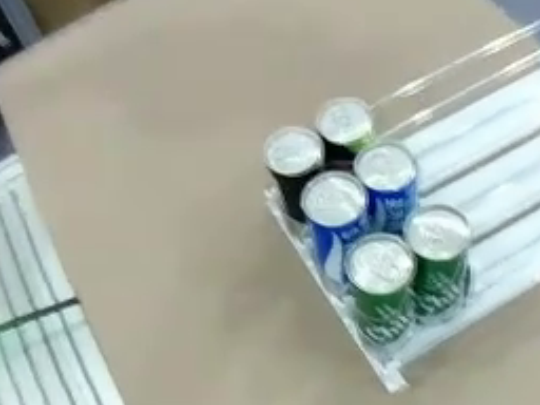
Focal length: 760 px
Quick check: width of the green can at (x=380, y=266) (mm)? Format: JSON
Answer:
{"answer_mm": 45}
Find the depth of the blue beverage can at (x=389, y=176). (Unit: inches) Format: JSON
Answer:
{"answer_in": 24.1}
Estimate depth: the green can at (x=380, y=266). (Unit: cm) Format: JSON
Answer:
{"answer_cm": 57.6}
